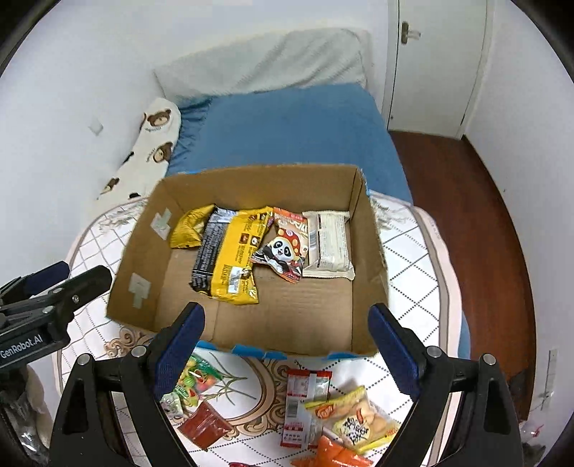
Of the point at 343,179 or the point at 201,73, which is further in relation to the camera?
the point at 201,73

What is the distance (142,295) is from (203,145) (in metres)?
1.052

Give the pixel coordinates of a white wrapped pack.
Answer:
[328,246]

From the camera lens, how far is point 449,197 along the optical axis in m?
1.226

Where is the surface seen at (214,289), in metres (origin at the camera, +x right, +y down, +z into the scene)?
(-0.104, 0.066, 0.312)

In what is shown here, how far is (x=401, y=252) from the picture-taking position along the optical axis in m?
0.337

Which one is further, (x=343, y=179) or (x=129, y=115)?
(x=129, y=115)

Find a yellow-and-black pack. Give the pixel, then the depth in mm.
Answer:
[233,255], 323 mm

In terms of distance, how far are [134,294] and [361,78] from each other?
173.0cm

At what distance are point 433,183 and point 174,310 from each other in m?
1.675

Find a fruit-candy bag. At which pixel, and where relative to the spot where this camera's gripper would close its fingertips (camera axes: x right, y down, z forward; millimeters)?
[192,381], offset (-141, 170, 137)

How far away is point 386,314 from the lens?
0.313 feet

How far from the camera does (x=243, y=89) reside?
4.315 ft

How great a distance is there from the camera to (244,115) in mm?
1169

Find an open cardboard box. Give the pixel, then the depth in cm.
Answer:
[144, 252], 30.4 cm

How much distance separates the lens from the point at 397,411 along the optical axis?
21.0cm

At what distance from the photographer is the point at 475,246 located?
3.402 ft

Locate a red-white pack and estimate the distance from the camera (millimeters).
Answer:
[305, 406], 241 millimeters

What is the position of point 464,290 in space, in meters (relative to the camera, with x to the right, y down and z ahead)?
(1.021, 0.262, 0.936)

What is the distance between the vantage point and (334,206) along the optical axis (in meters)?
0.363

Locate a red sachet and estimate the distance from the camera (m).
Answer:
[205, 424], 0.242 m

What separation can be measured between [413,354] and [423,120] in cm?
216.0

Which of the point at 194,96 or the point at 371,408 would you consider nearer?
the point at 371,408
